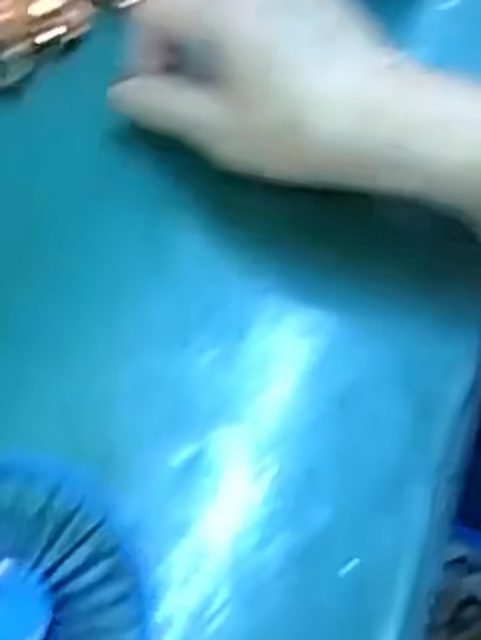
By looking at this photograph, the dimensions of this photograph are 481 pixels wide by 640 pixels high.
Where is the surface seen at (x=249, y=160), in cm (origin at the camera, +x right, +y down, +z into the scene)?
(0.3, -5.6, 40.0)

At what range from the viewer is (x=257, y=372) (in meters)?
0.38

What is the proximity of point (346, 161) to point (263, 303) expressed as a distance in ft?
0.18

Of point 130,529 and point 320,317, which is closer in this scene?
point 130,529

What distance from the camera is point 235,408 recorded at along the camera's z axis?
376 mm

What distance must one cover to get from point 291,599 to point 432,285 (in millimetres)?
123

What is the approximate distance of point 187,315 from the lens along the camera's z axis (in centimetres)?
39.7

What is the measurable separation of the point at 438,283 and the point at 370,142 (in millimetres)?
59

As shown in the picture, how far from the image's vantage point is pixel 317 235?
1.362 feet

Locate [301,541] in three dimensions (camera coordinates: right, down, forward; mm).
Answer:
(18, 66, 355)

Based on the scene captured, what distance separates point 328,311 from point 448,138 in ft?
0.23

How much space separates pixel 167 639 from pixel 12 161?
192 mm

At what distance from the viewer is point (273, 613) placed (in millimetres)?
347

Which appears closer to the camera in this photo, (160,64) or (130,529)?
(130,529)

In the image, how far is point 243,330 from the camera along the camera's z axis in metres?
0.39

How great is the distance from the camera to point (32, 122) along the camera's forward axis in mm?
443

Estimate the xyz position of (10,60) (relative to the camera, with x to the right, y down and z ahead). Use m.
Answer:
(-0.091, -0.102, 0.443)

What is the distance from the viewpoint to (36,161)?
0.44m

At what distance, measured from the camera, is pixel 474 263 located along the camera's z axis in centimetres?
41.3

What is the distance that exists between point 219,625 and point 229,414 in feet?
0.21
